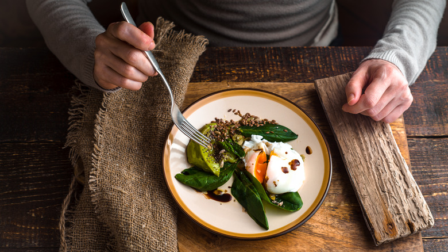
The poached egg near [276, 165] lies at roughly 51 cm from the camera.
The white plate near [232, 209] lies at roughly 52 cm from the camera.
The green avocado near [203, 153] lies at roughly 52 cm from the camera.
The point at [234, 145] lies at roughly 54 cm from the camera.
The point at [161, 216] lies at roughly 51 cm from the camera.
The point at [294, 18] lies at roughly 67 cm from the camera.
